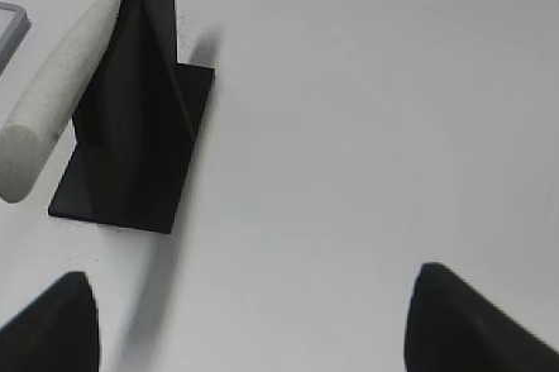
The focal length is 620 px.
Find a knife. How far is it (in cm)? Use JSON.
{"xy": [58, 85], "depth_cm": 25.8}
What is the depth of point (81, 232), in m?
0.385
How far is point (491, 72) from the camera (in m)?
0.519
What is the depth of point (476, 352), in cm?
9.1
